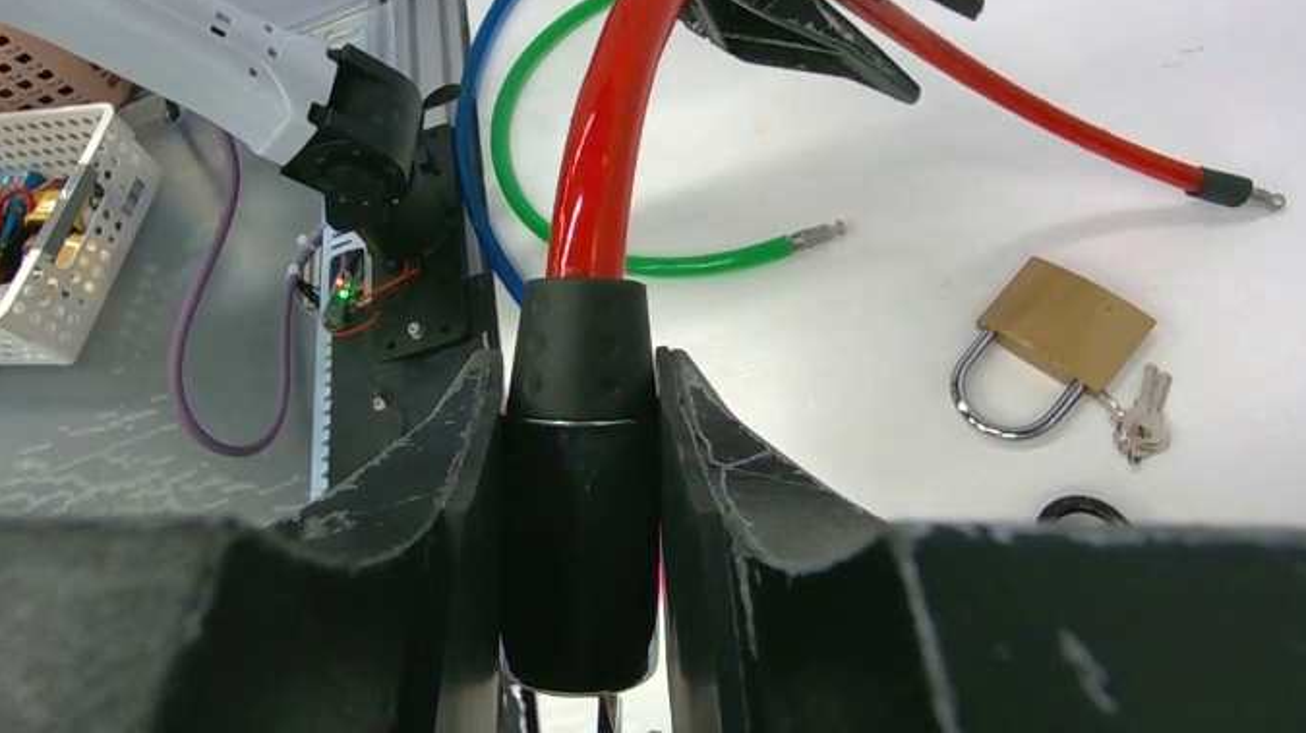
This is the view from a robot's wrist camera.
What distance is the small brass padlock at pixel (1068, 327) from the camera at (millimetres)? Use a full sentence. Along the camera's viewing axis, the small brass padlock at pixel (1068, 327) is 424mm out.
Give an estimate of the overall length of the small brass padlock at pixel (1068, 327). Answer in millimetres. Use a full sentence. Physically, the small brass padlock at pixel (1068, 327) is about 97mm in length.
